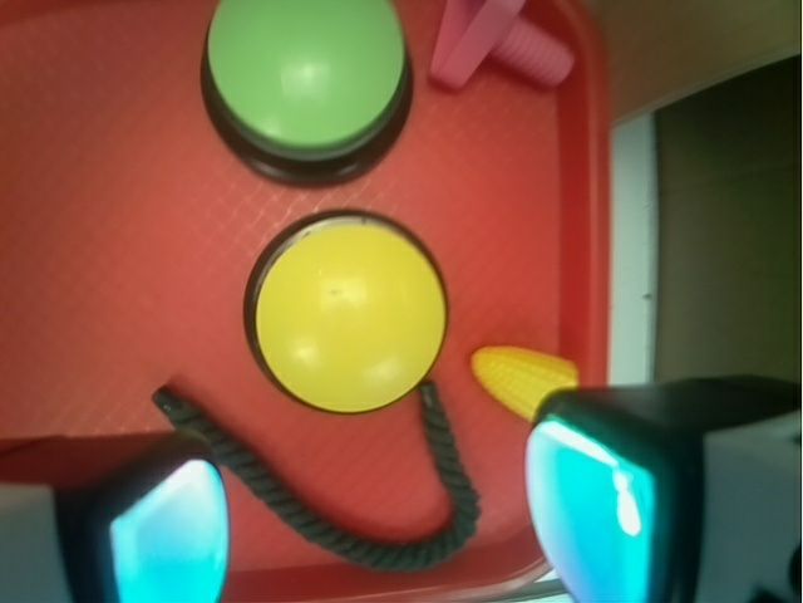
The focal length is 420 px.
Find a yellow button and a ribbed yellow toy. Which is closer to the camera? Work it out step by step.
Yellow button: at (349, 320), depth ~ 15.1 cm
Ribbed yellow toy: at (517, 376), depth ~ 17.9 cm
Compare the depths: 15.1 < 17.9
Answer: yellow button
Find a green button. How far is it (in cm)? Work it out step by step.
Location: (305, 69)
Edge pixels: (212, 74), (400, 74)
Span in pixels = 400 - 212 = 188 px
True span ~ 6.7 cm
Depth = focal length * true span / span in pixels = 420 * 6.7 / 188 = 15.0 cm
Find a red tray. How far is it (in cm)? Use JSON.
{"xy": [138, 226], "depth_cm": 17.2}
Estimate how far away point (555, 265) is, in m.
0.198
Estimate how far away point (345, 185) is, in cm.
18.1
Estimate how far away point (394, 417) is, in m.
0.197
